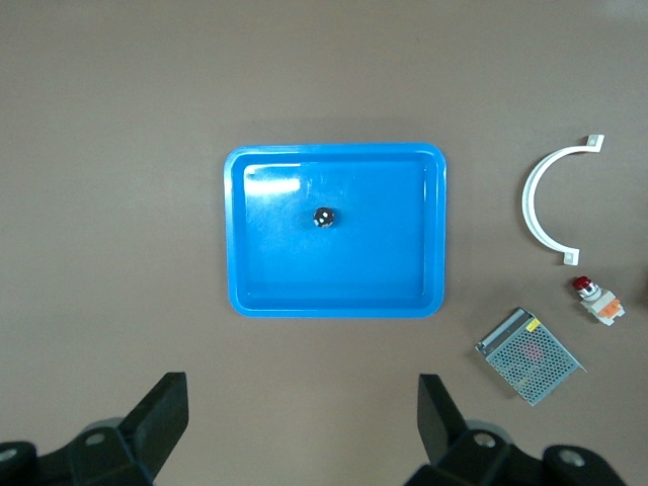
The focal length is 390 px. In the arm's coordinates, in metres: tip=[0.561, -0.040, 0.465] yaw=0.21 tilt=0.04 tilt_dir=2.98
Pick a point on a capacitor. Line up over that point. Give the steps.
Capacitor: at (325, 218)
Spot straight below the gripper: (332, 264)
Gap right in the image: about -0.007 m
Gap up in the image: about 0.075 m
Image right, in the arm's axes = (cos(yaw), sin(yaw)) = (cos(0.21), sin(0.21)) = (0.978, 0.208)
Image up, in the arm's axes = (-sin(yaw), cos(yaw)) = (-0.208, 0.978)
Move = gap right * image right + gap up * image up = -0.007 * (0.978, 0.208) + 0.075 * (-0.208, 0.978) = (-0.022, 0.072) m
New position = tip + move = (0.561, -0.040) + (-0.022, 0.072) = (0.539, 0.032) m
Length of the move = sqrt((-0.022)^2 + 0.072^2) = 0.075 m
Lined up before moving (within 0.02 m)? 0.075 >= 0.02, so no
